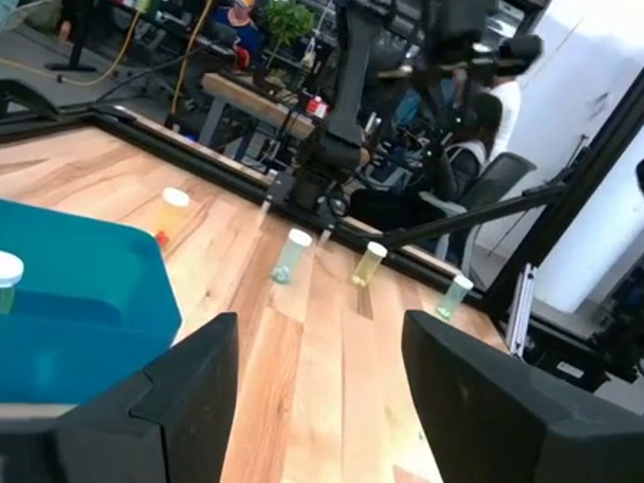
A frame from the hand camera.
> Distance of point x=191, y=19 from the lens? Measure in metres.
Around 3.59 m.
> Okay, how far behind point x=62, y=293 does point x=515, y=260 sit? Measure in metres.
The gap is 0.45 m.
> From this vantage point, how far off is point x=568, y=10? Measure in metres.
The depth is 3.58 m.
